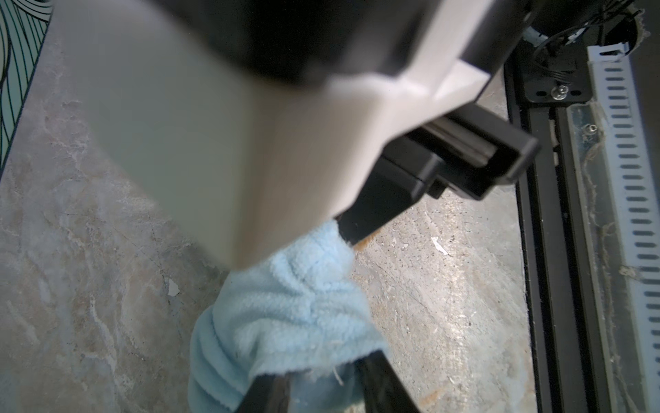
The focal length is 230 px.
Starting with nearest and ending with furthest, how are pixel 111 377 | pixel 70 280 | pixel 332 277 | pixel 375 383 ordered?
pixel 375 383, pixel 332 277, pixel 111 377, pixel 70 280

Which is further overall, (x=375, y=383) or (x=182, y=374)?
(x=182, y=374)

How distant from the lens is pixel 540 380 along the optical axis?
0.224 m

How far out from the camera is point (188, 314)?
0.275 m

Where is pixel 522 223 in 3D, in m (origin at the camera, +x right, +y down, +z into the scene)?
(0.217, 0.011, 0.253)

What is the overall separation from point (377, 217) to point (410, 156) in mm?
24

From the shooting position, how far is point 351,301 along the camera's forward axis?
89 millimetres

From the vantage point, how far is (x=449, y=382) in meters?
0.233

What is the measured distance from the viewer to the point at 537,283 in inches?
9.46

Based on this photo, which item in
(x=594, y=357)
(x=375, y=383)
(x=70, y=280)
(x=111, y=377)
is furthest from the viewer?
(x=70, y=280)

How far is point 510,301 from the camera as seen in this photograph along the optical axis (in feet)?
0.788

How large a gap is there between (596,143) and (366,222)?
1.094 feet

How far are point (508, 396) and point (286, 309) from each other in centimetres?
27.4

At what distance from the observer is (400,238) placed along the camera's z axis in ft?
0.865

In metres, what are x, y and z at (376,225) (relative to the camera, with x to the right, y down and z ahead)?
(0.020, 0.005, 0.092)

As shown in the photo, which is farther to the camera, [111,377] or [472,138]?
[111,377]

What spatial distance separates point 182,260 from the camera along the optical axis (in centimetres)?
28.9

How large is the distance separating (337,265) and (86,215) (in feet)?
1.320

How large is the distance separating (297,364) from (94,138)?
45.2 cm

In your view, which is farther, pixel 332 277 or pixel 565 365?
pixel 565 365

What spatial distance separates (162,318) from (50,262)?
0.185 metres

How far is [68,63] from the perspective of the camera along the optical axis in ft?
1.231

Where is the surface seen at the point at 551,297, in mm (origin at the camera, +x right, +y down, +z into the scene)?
(231, 80, 235)
